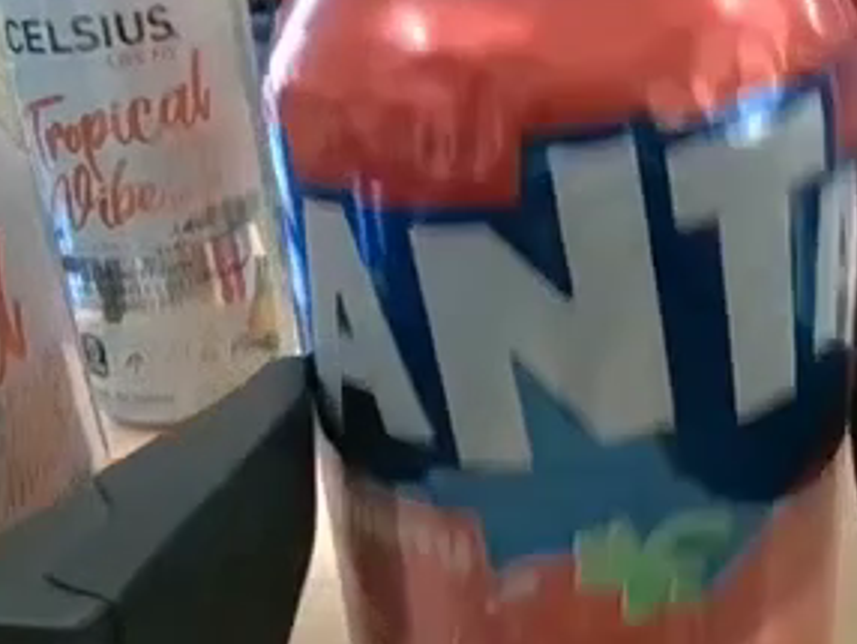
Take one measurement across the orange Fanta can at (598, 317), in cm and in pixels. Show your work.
Actual size ≈ 5.4 cm
Edges: (307, 317), (849, 317)
Apparent size = 849 − 307 = 542 px
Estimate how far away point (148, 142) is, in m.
0.215
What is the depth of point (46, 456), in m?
0.116
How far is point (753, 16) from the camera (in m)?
0.084
